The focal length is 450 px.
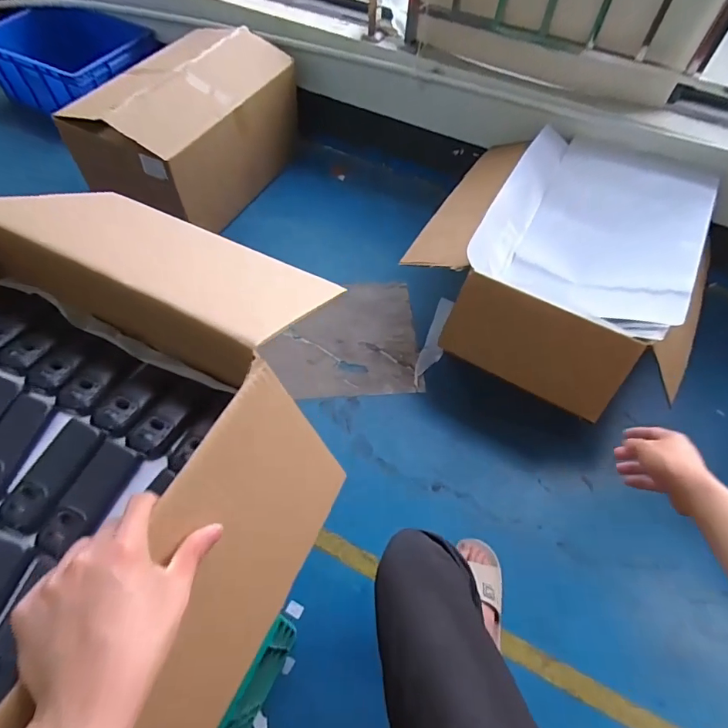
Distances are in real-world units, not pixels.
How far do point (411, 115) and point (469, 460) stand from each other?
3.741ft

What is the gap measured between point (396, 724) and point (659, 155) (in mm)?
1467

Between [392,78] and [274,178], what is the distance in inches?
20.08

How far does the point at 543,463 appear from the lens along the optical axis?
1.154 meters

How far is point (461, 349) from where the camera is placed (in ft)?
3.665

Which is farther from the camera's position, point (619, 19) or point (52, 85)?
point (52, 85)

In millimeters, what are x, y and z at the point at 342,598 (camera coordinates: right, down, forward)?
(-47, 501, 962)

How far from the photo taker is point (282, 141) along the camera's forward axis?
62.48 inches

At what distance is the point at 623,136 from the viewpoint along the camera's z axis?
128.9 centimetres

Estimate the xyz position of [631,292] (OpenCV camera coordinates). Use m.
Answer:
(0.603, -0.160, 1.015)

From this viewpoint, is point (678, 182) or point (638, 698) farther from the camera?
point (678, 182)

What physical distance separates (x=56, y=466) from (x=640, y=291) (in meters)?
1.118

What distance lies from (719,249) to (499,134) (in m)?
0.792

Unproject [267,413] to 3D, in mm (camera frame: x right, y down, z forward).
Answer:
(-88, 46, 413)

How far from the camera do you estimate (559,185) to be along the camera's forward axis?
4.023 feet

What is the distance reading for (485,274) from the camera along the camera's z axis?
104.2cm

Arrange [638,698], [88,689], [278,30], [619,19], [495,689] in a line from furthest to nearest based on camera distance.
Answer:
[278,30], [619,19], [638,698], [495,689], [88,689]

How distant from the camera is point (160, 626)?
278mm

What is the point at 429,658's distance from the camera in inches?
18.08

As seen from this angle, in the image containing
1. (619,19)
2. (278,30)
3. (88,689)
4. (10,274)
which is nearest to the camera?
(88,689)

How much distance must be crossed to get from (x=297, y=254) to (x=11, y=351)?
3.778 feet

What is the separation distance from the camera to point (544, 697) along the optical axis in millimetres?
880
